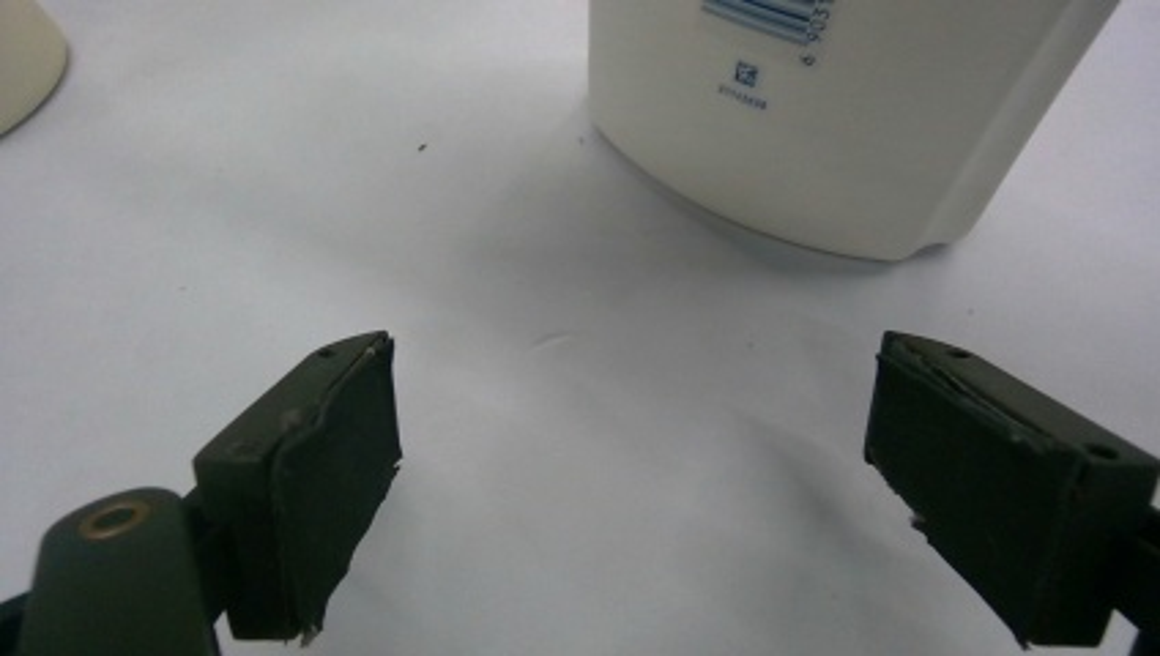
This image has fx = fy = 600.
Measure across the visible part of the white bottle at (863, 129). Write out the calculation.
Physical span ≈ 9.0 cm
Edges: (603, 129), (1032, 129)
Span in pixels = 1032 − 603 = 429 px
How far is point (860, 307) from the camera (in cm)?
13.3
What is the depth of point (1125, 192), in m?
0.145
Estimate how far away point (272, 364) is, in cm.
13.3
